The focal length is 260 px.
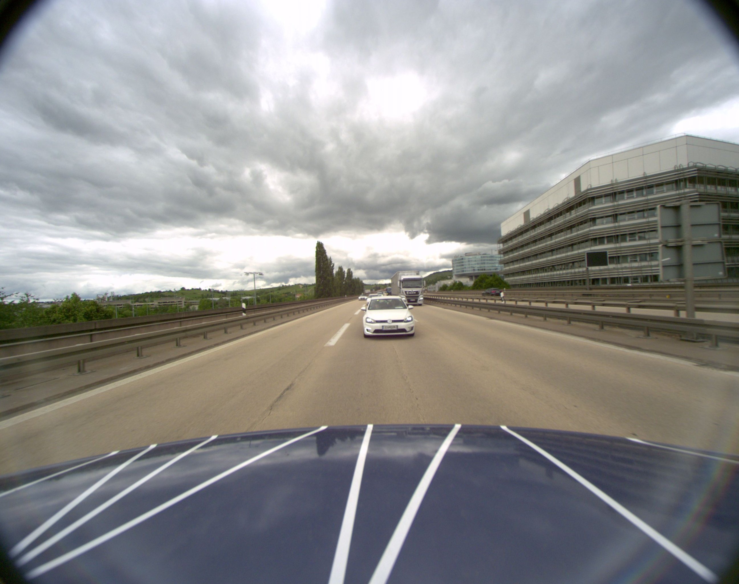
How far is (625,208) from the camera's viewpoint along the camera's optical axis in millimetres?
50897

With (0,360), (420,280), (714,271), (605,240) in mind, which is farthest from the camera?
(605,240)

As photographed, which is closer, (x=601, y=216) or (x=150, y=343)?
(x=150, y=343)

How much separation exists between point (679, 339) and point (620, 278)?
63.2m

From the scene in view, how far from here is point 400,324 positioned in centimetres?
999

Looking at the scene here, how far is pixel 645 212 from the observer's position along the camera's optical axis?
1983 inches

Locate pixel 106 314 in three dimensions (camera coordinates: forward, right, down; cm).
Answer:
(3468, -3532, 264)

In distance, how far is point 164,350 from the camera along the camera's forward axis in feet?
27.2

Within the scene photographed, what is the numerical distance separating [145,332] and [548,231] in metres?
87.2

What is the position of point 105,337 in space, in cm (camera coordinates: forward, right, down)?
(688, -703, 114)

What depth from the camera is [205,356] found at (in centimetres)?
765

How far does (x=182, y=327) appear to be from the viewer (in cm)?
966

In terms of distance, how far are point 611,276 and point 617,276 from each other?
6.97 ft

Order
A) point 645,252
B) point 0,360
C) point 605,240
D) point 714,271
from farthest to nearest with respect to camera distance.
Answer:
1. point 605,240
2. point 645,252
3. point 714,271
4. point 0,360

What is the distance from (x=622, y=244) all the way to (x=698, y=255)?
63607 millimetres

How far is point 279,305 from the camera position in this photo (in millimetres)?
19186

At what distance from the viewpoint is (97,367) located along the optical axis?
641cm

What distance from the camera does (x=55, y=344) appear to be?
5.77 metres

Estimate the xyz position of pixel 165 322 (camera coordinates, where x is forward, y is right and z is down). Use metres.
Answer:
(8.75, -6.92, 0.92)

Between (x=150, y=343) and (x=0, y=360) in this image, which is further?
(x=150, y=343)

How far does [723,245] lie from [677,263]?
1.28 meters

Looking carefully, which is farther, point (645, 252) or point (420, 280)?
point (645, 252)

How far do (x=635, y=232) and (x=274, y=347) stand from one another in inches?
2804
